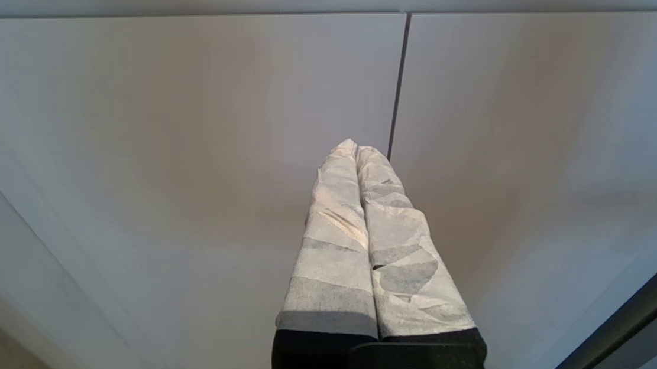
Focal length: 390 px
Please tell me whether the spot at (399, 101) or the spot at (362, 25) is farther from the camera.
The spot at (399, 101).
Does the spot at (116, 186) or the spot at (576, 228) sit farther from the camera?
The spot at (576, 228).
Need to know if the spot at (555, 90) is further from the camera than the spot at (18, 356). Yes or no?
No.
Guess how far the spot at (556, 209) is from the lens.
508 millimetres.
